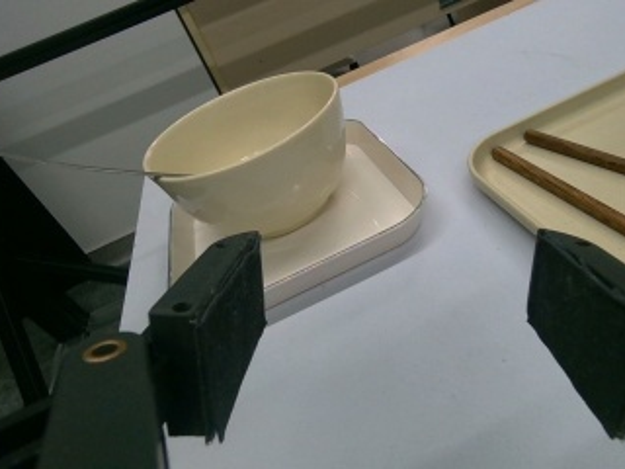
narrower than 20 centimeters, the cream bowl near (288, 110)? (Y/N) Y
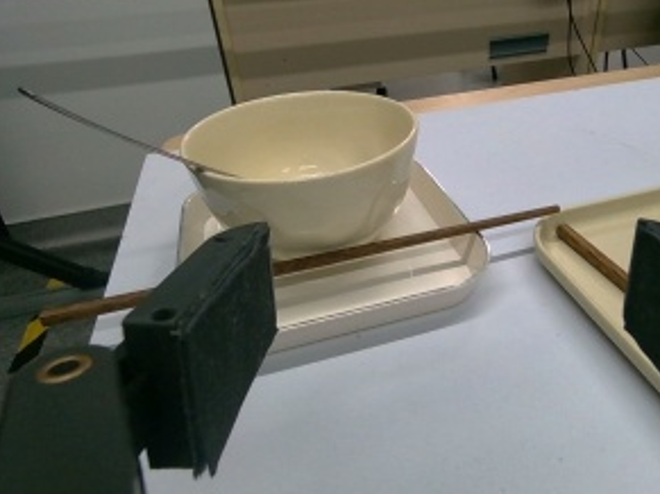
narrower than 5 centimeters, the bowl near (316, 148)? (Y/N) N
